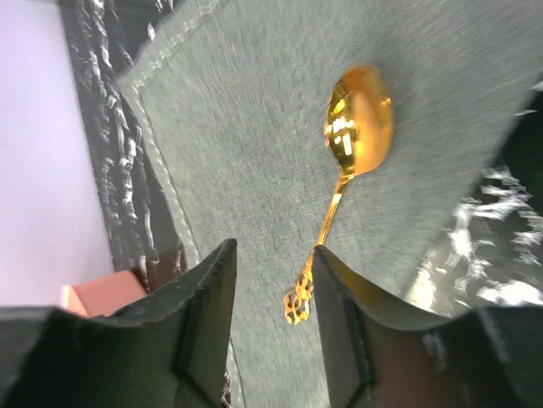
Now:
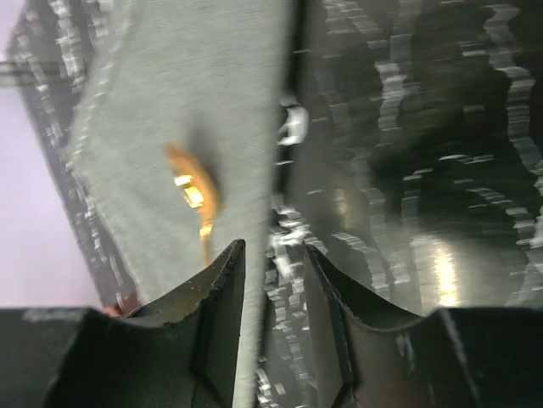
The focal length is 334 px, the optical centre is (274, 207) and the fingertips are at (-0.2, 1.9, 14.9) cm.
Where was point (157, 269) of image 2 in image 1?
[227, 231]
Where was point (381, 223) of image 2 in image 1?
out of view
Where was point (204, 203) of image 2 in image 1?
[356, 157]
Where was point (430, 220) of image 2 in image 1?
out of view
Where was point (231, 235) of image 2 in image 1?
[386, 198]
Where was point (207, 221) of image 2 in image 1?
[346, 180]
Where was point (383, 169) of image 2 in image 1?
out of view
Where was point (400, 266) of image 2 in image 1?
out of view
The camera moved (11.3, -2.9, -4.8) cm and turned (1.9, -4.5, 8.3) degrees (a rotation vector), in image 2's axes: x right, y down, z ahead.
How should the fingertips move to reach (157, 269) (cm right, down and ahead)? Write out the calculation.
Match in image 1: (227, 231)
Lens distortion: small
With the camera's turn undone = (227, 231) rotated by (-1.9, 4.5, -8.3) degrees = (258, 247)
Shift in x = 258 - 157 = 101 px
Pixels from centre = 258 - 274 = -16 px
Depth = (focal length * move right - pixels from centre * move ahead) / shift = (334 * 11.3 - (-16) * (-4.8)) / 101 = (3774.2 - 76.8) / 101 = 3697.4 / 101 = 36.6 cm
Right of the camera = (x - centre x) * depth / focal length = (157 - 274) * 36.6 / 334 = -12.8 cm
Down from the camera = (y - centre y) * depth / focal length = (269 - 207) * 36.6 / 334 = 6.8 cm
Offset = (right, down, depth) - fingertips = (-12.8, 6.8, 36.6) - (-0.2, 1.9, 14.9) = (-12.6, 4.9, 21.7) cm
Between the fingers? no
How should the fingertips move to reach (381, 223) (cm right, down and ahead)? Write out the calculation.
Match in image 1: out of view, so can't triangulate
Estimated depth ~ 16.0 cm
Right of the camera = (x - centre x) * depth / focal length = (381 - 274) * 16.0 / 334 = 5.1 cm
Down from the camera = (y - centre y) * depth / focal length = (223 - 207) * 16.0 / 334 = 0.8 cm
Offset = (right, down, depth) - fingertips = (5.1, 0.8, 16.0) - (-0.2, 1.9, 14.9) = (5.3, -1.1, 1.1) cm
Between the fingers? no
